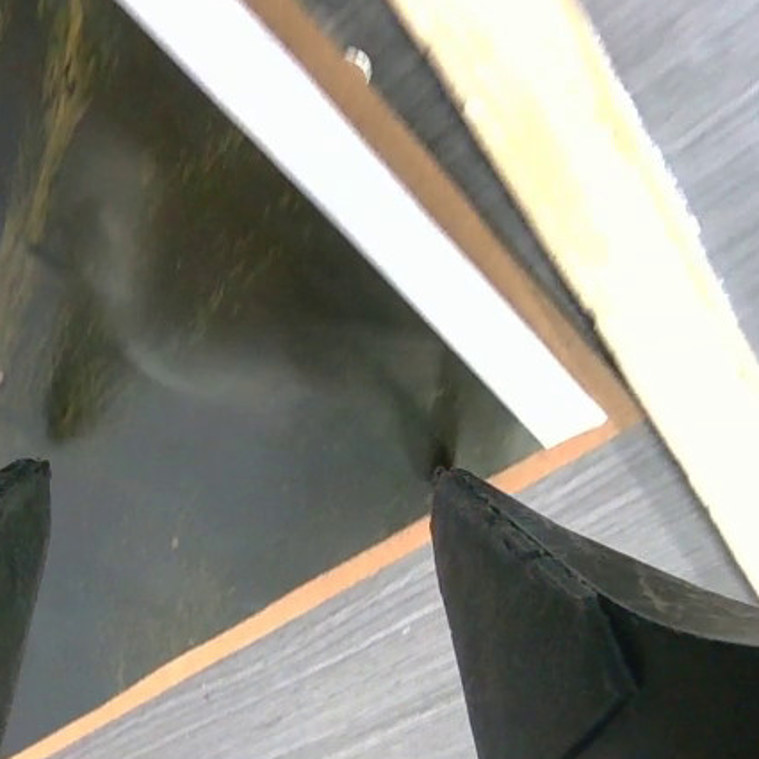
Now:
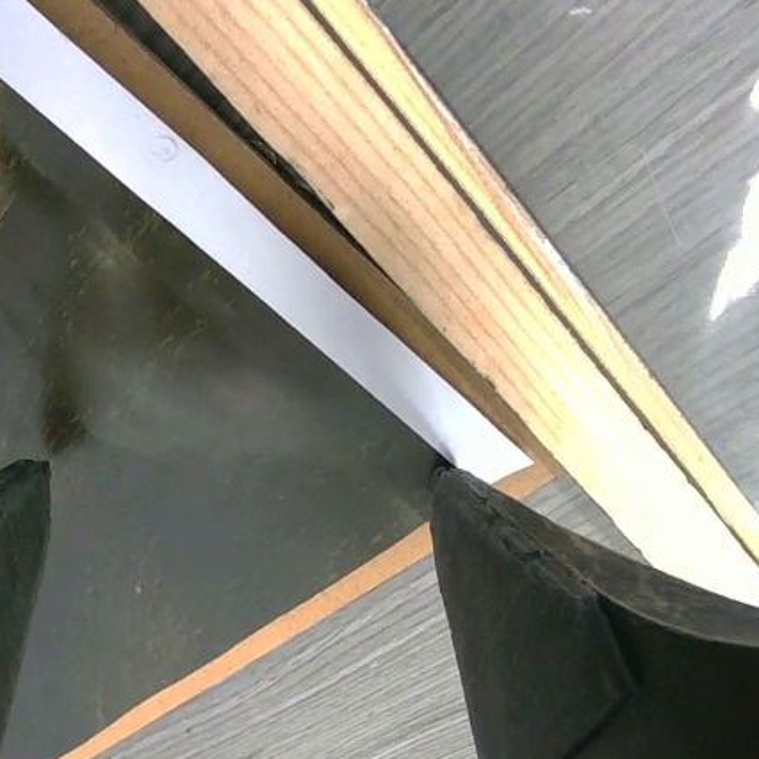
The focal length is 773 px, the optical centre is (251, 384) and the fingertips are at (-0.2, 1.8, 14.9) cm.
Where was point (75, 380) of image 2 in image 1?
[134, 310]
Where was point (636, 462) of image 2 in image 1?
[724, 411]
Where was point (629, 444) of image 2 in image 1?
[722, 390]
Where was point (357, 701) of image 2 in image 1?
[384, 668]
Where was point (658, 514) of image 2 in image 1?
[733, 468]
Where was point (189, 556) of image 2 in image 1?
[233, 508]
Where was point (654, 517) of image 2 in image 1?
[726, 473]
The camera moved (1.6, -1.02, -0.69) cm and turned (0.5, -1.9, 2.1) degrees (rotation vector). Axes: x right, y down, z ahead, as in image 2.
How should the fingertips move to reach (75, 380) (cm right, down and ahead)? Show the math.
Same point in image 1: (134, 310)
Lens distortion: small
With the camera's turn undone = (134, 310) rotated by (-0.5, 1.9, -2.1) degrees = (158, 321)
Disparity in x = 158 - 75 = 83 px
Pixels from centre = 158 - 251 = -93 px
Depth = (focal length · move right - pixels from centre · move ahead) / disparity = (773 · 1.6 - (-93) · (-0.69)) / 83 = (1236.8 - 64.17) / 83 = 1172.63 / 83 = 14.1 cm
Right of the camera = (x - centre x) · depth / focal length = (75 - 251) · 14.1 / 773 = -3.2 cm
Down from the camera = (y - centre y) · depth / focal length = (380 - 384) · 14.1 / 773 = -0.1 cm
Offset = (right, down, depth) - fingertips = (-3.2, -0.1, 14.1) - (-0.2, 1.8, 14.9) = (-3.0, -1.9, -0.8) cm
Would closing now pinch that exact spot? maybe
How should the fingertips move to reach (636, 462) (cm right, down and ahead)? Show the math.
Same point in image 1: (724, 411)
Lens distortion: small
With the camera's turn undone = (724, 411) rotated by (-0.5, 1.9, -2.1) degrees = (761, 400)
Disparity in x = 761 - 636 = 125 px
Pixels from centre = 761 - 251 = 510 px
Depth = (focal length · move right - pixels from centre · move ahead) / disparity = (773 · 1.6 - 510 · (-0.69)) / 125 = (1236.8 - (-351.9)) / 125 = 1588.7 / 125 = 12.7 cm
Right of the camera = (x - centre x) · depth / focal length = (636 - 251) · 12.7 / 773 = 6.3 cm
Down from the camera = (y - centre y) · depth / focal length = (462 - 384) · 12.7 / 773 = 1.3 cm
Offset = (right, down, depth) - fingertips = (6.3, 1.3, 12.7) - (-0.2, 1.8, 14.9) = (6.5, -0.5, -2.2) cm
Would closing now pinch that exact spot? no
